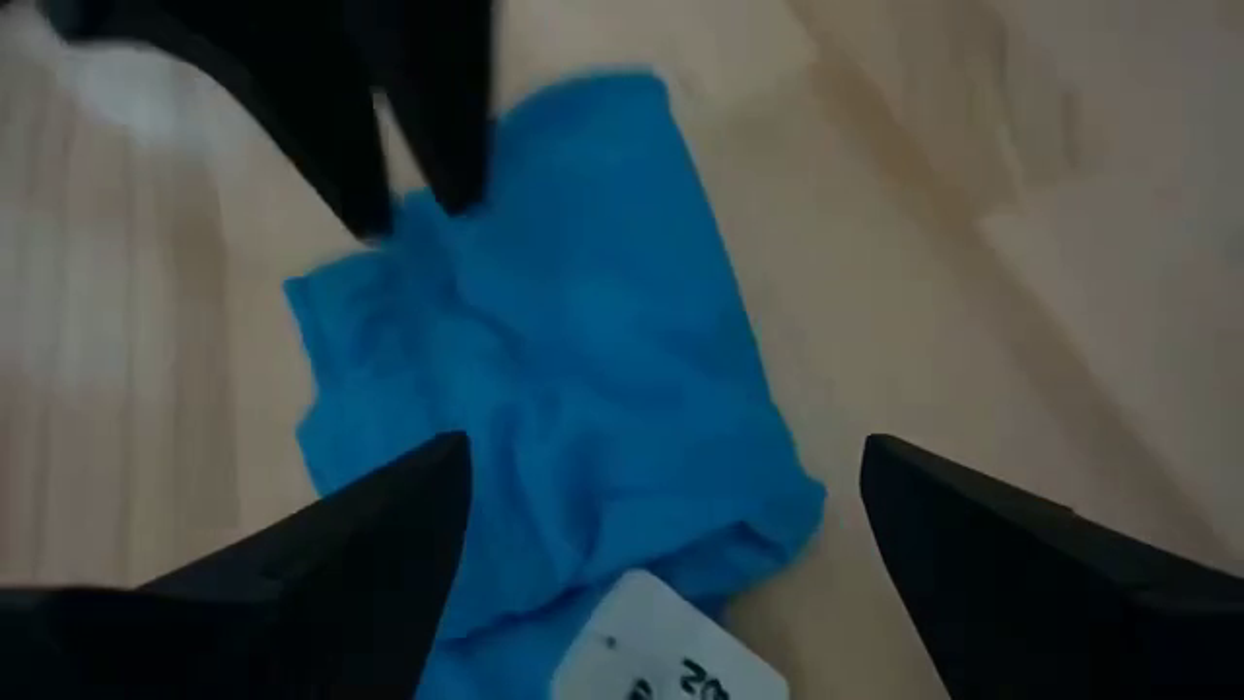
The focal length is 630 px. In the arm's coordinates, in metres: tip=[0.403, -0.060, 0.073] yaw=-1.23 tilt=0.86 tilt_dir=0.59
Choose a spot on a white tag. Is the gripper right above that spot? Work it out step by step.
White tag: at (654, 652)
Spot straight below the gripper: (737, 539)
Gap right in the picture ≈ -0.023 m
Gap up in the picture ≈ -0.027 m
Picture right, in the arm's axes = (cos(yaw), sin(yaw)) = (cos(-1.23), sin(-1.23)) = (0.334, -0.942)
Picture up, in the arm's axes = (-sin(yaw), cos(yaw)) = (0.942, 0.334)
Move = gap right * picture right + gap up * picture up = -0.023 * (0.334, -0.942) + (-0.027) * (0.942, 0.334) = (-0.033, 0.013) m
Goal = tip + move = (0.403, -0.060) + (-0.033, 0.013) = (0.370, -0.047) m
Length of the move = sqrt((-0.033)^2 + 0.013^2) = 0.035 m
Lined up (within 0.02 m)? 0.035 >= 0.02, so no
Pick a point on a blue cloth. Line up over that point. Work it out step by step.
Blue cloth: at (537, 327)
Spot straight below the gripper: (737, 539)
Gap right in the picture ≈ -0.057 m
Gap up in the picture ≈ 0.067 m
Picture right, in the arm's axes = (cos(yaw), sin(yaw)) = (cos(-1.23), sin(-1.23)) = (0.334, -0.942)
Picture up, in the arm's axes = (-sin(yaw), cos(yaw)) = (0.942, 0.334)
Move = gap right * picture right + gap up * picture up = -0.057 * (0.334, -0.942) + 0.067 * (0.942, 0.334) = (0.044, 0.076) m
Goal = tip + move = (0.403, -0.060) + (0.044, 0.076) = (0.447, 0.016) m
Length of the move = sqrt(0.044^2 + 0.076^2) = 0.088 m
Already lined up (within 0.02 m)? 0.088 >= 0.02, so no
